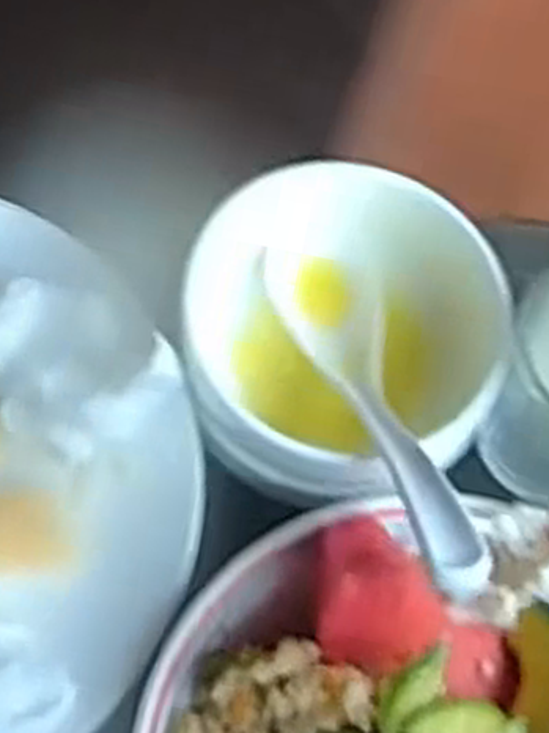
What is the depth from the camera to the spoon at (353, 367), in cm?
42.6
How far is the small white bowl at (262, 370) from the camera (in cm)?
48.5
